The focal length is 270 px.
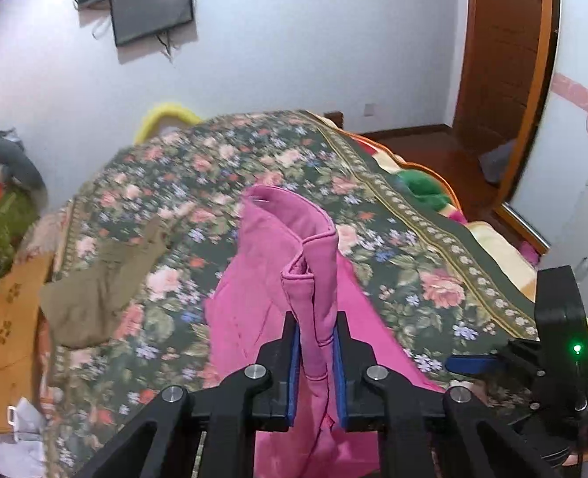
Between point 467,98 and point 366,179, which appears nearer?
point 366,179

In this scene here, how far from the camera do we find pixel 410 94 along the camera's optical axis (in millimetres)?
1707

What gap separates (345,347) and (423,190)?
43.0 centimetres

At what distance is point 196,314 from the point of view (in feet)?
1.017

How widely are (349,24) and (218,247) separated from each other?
1606mm

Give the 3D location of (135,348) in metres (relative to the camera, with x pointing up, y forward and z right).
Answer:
(-0.127, 0.266, -0.193)

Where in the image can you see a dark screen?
[152, 12]

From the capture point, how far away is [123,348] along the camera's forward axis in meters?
0.262

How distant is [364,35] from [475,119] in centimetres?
111.5

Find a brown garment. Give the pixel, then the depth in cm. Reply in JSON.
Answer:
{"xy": [99, 285], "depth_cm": 41.2}

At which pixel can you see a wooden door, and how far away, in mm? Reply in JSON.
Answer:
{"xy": [504, 56], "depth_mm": 1128}

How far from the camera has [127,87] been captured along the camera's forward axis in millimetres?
1042

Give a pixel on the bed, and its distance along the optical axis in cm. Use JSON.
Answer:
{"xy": [403, 215], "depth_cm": 39.8}

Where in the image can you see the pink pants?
[297, 276]

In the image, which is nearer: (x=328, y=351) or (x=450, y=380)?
(x=328, y=351)

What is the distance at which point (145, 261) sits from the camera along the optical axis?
43.8 cm

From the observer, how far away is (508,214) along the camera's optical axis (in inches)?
42.71

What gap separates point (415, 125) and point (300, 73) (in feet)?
3.658

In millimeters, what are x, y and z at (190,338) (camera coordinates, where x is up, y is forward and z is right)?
(-112, 283, -122)

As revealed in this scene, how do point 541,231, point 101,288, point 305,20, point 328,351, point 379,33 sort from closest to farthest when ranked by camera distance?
1. point 328,351
2. point 101,288
3. point 541,231
4. point 305,20
5. point 379,33

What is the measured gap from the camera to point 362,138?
59.0 centimetres

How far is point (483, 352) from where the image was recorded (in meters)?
0.212
